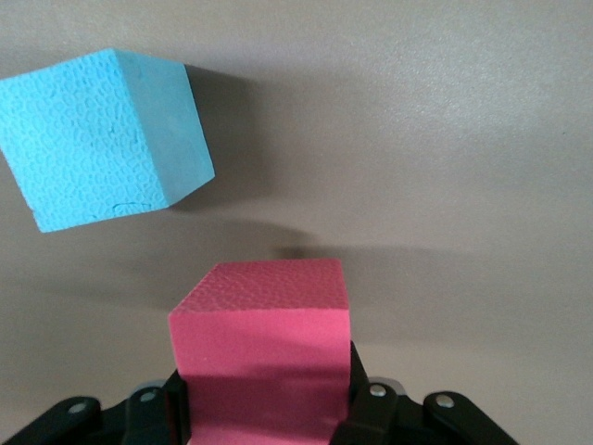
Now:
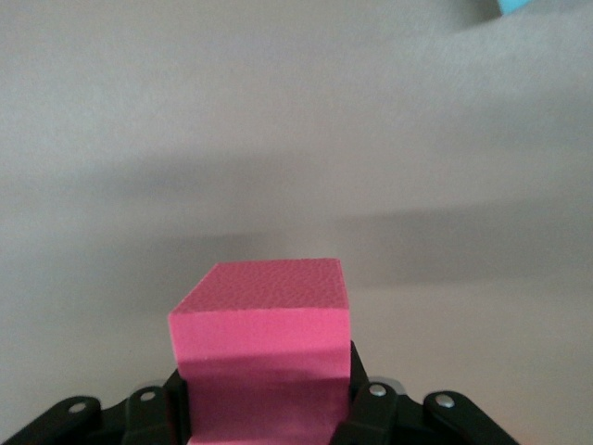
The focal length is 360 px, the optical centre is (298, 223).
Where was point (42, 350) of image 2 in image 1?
out of view
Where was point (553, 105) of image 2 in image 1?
[173, 294]
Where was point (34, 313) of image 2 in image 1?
out of view
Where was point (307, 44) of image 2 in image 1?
out of view
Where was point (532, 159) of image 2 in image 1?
[154, 337]
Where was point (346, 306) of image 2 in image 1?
moved
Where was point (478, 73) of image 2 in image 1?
[95, 241]
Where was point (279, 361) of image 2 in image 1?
moved
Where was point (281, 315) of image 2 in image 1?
moved
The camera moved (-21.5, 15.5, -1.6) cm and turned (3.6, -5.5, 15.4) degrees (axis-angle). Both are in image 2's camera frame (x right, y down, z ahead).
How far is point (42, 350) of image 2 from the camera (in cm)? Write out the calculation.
Match in image 1: out of view, so can't triangulate
Estimated depth ≈ 34.4 cm
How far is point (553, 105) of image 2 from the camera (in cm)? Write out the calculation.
Match in image 1: (173, 294)
Lens distortion: small
With the camera's turn undone = (173, 294) rotated by (-3.6, 5.5, -15.4) degrees = (234, 341)
Disparity in x = 234 − 553 = -319 px
Pixels from centre = 234 − 298 = -64 px
Depth = (focal length × move right − pixels from centre × move ahead) / disparity = (360 × (-21.5) − (-64) × (-1.6)) / (-319) = (-7740 − 102.4) / (-319) = -7842.4 / (-319) = 24.6 cm
